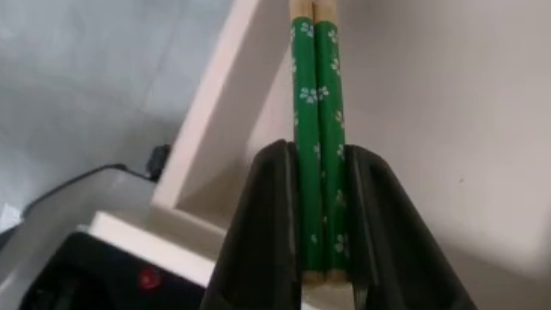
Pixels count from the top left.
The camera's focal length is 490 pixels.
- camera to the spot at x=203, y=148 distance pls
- The spot at x=203, y=148 sits about 40.8 cm away.
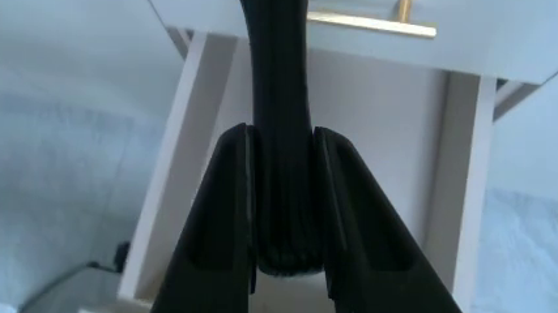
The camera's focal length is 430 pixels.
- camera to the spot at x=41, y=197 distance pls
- The spot at x=41, y=197 sits about 103.4 cm away.
